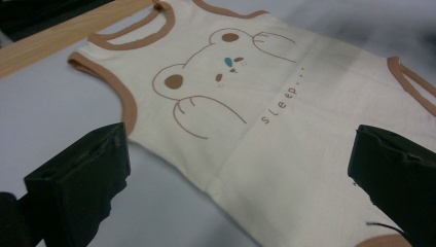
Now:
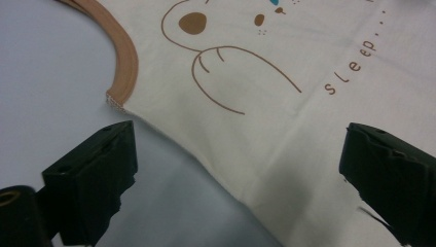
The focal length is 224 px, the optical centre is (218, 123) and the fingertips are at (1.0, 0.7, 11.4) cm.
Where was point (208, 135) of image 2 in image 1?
[184, 153]
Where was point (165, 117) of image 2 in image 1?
[156, 143]
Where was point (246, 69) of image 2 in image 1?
[209, 110]
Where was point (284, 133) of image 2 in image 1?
[233, 149]
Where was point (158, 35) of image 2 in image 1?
[150, 90]
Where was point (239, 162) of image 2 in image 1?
[203, 168]
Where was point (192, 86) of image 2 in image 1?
[173, 123]
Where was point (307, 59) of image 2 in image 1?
[251, 101]
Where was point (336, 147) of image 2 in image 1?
[268, 157]
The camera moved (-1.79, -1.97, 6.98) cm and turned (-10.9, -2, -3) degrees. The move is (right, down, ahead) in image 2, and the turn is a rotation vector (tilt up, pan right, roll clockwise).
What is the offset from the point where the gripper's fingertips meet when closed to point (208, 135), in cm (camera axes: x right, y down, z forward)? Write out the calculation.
In image 1: (184, 153)
Lens distortion: small
Without the rotation = (184, 153) rotated by (10.9, 2, 3) degrees = (192, 109)
Disparity in y = 109 - 135 = -26 px
Pixels from centre = 109 - 123 = -14 px
Depth = (focal length * move down - pixels from centre * move ahead) / disparity = (224 * (-1.97) - (-14) * 6.98) / (-26) = (-441.28 - (-97.72)) / (-26) = -343.56 / (-26) = 13.2 cm
Right of the camera = (x - centre x) * depth / focal length = (208 - 218) * 13.2 / 224 = -0.6 cm
Down from the camera = (y - centre y) * depth / focal length = (135 - 123) * 13.2 / 224 = 0.7 cm
From the fingertips = (right, down, depth) - fingertips = (-0.6, 0.7, 13.2) - (1.0, 0.7, 11.4) = (-1.6, 0.0, 1.8) cm
Between the fingers? no
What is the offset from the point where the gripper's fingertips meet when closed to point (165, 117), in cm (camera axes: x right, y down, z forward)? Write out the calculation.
In image 1: (156, 143)
Lens distortion: small
Without the rotation = (156, 143) rotated by (10.9, 2, 3) degrees = (164, 97)
Disparity in y = 97 - 117 = -20 px
Pixels from centre = 97 - 123 = -26 px
Depth = (focal length * move down - pixels from centre * move ahead) / disparity = (224 * (-1.97) - (-26) * 6.98) / (-20) = (-441.28 - (-181.48)) / (-20) = -259.8 / (-20) = 13.0 cm
Right of the camera = (x - centre x) * depth / focal length = (165 - 218) * 13.0 / 224 = -3.1 cm
Down from the camera = (y - centre y) * depth / focal length = (117 - 123) * 13.0 / 224 = -0.3 cm
From the fingertips = (right, down, depth) - fingertips = (-3.1, -0.3, 13.0) - (1.0, 0.7, 11.4) = (-4.1, -1.0, 1.6) cm
Between the fingers? no
